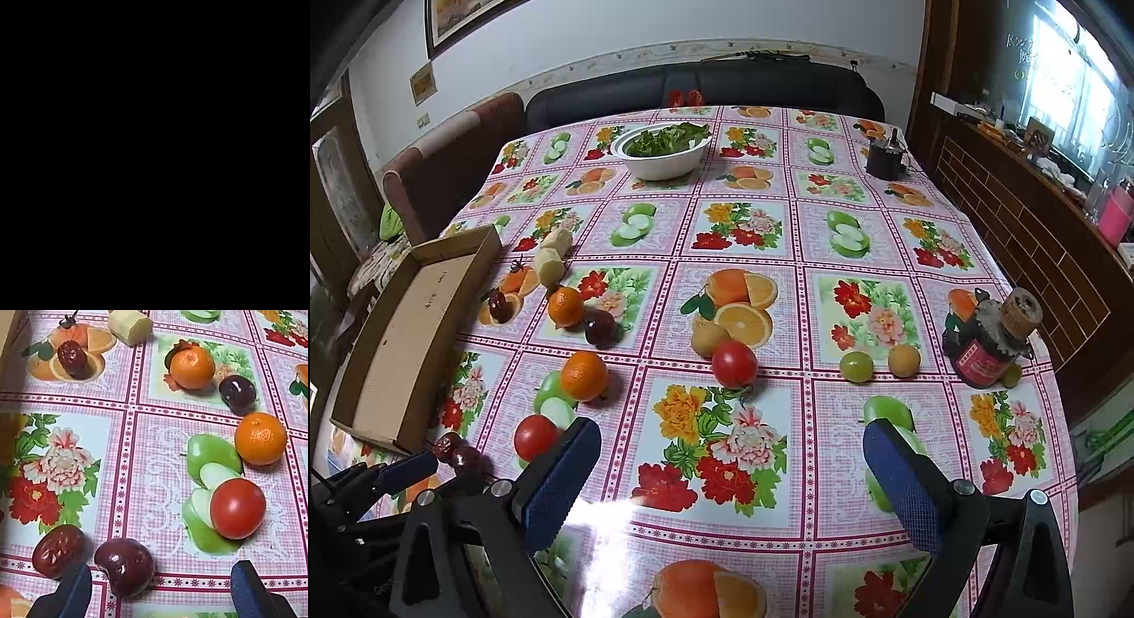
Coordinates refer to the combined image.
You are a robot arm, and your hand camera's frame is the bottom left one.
How wide should I open the fingers to get around the dark red plum at column 124, row 567?
Edge to edge, the dark red plum at column 124, row 567 spans 2.4 cm.

